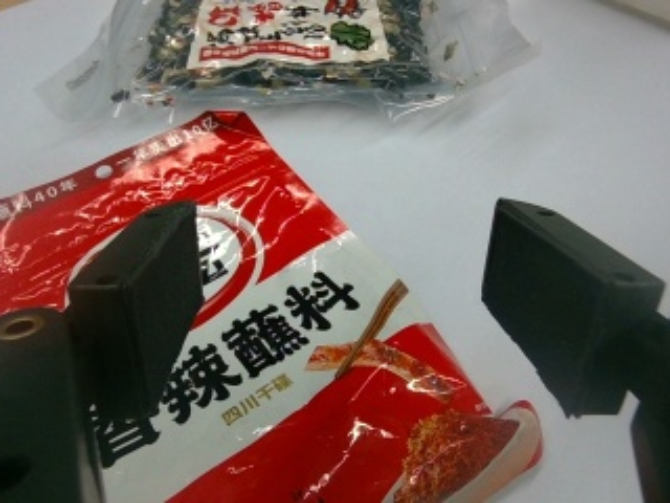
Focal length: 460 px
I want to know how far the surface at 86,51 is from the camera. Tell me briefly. About 291 mm.
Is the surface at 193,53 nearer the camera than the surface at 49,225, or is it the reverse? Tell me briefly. The surface at 49,225.
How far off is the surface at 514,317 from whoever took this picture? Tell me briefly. About 101 mm from the camera.
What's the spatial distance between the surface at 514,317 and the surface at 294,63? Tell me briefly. Somewhere around 209 mm.
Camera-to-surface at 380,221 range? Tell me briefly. 217 mm, roughly.
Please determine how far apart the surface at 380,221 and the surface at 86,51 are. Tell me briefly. Around 231 mm.
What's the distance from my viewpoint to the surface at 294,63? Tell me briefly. Close to 259 mm.
